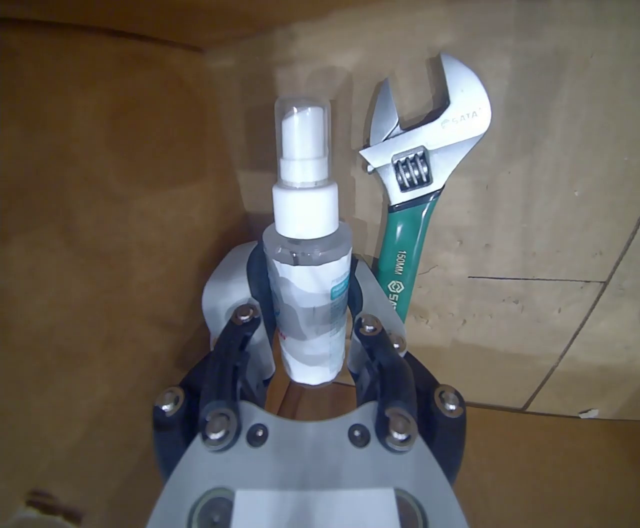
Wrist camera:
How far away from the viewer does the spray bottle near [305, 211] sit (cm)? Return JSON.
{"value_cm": 9.2}

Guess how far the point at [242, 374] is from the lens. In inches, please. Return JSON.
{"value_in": 3.0}

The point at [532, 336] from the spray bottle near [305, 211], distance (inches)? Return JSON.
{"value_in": 5.8}

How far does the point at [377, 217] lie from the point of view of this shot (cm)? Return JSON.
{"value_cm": 11.6}

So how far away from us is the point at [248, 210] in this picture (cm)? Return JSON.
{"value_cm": 13.9}

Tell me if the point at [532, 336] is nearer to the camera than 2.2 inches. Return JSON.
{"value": false}

